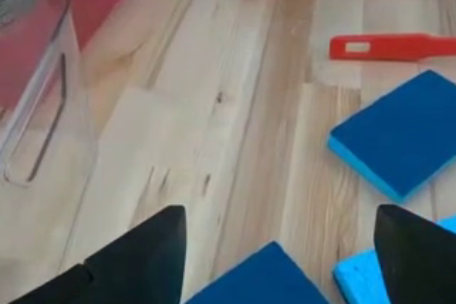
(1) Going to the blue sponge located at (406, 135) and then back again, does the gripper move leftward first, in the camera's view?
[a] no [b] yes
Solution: a
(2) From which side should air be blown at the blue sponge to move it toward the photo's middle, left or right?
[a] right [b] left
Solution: a
